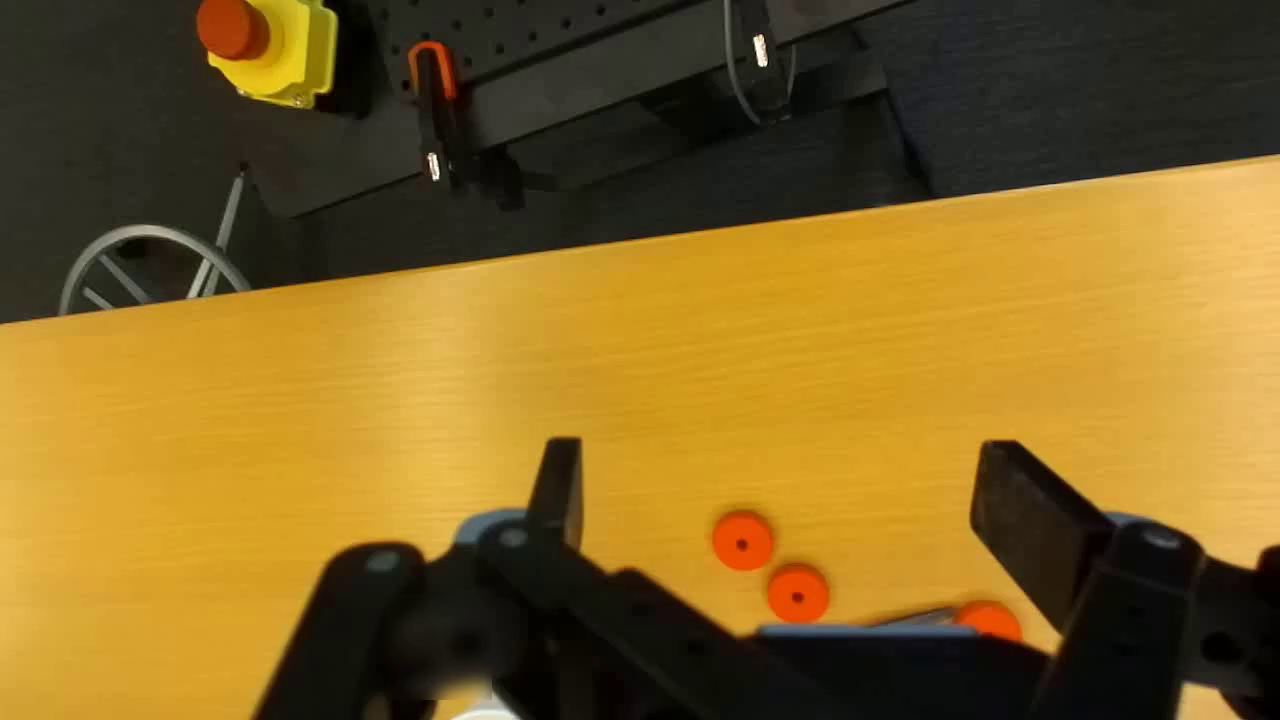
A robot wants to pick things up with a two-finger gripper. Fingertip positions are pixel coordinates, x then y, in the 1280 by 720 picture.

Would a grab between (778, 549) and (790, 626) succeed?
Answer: Yes

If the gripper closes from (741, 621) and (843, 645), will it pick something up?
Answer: No

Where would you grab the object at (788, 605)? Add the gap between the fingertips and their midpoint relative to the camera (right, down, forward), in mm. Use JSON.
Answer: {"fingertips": [[794, 550], [801, 625]], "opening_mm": 51, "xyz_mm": [97, 138, 456]}

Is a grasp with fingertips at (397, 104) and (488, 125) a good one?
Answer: Yes

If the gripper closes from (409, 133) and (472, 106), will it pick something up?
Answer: Yes

